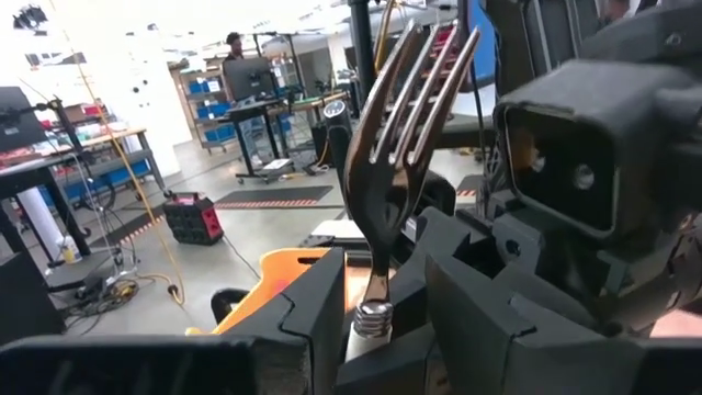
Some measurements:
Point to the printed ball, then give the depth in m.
I can't see the printed ball here.

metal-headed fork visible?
yes

